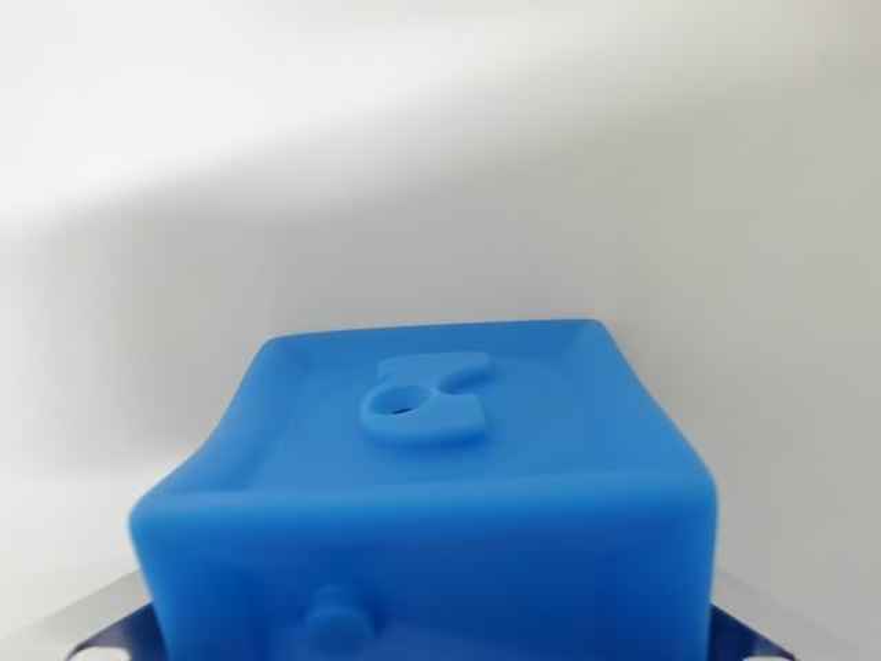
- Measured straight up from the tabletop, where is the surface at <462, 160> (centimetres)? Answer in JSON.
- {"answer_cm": 0.0}
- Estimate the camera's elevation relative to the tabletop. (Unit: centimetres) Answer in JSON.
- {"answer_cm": 10.5}
